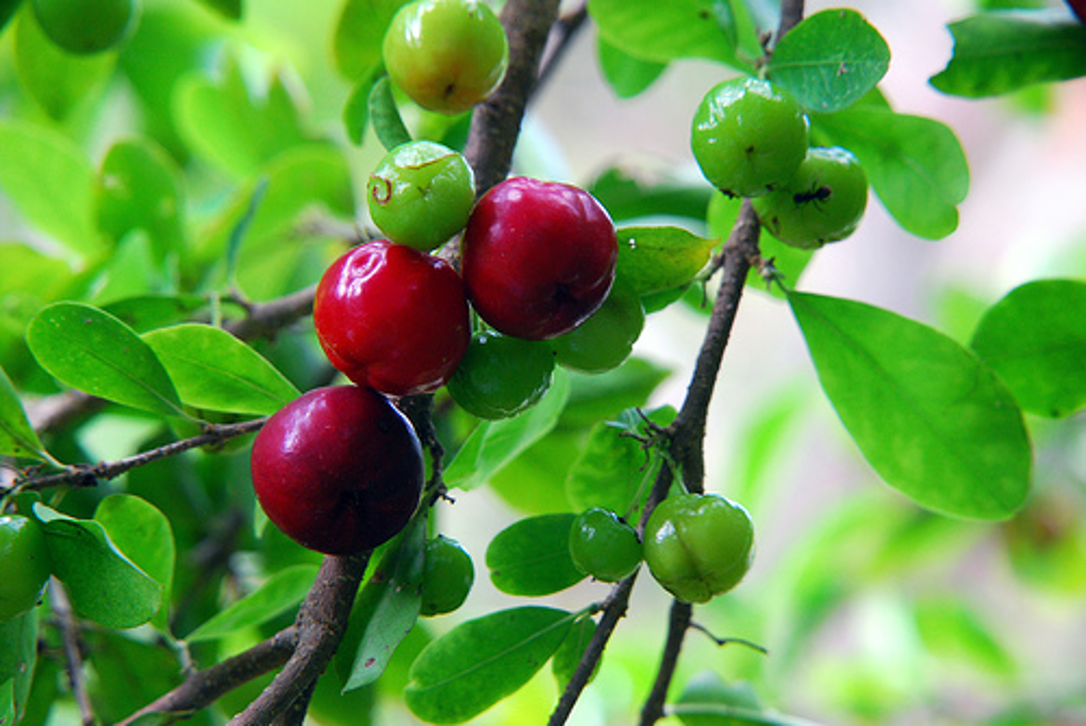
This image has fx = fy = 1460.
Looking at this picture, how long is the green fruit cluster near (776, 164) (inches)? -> I'd say 0.9 inches.
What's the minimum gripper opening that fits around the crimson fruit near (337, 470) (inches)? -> Best guess: 0.8 inches.
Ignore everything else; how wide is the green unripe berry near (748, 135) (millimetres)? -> Just about 14 millimetres.
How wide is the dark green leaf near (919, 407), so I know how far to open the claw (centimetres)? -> Just about 2.0 centimetres.
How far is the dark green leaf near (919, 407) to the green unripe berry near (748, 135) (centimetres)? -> Around 4.9 centimetres.
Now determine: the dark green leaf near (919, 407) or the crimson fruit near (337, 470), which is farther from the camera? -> The dark green leaf.
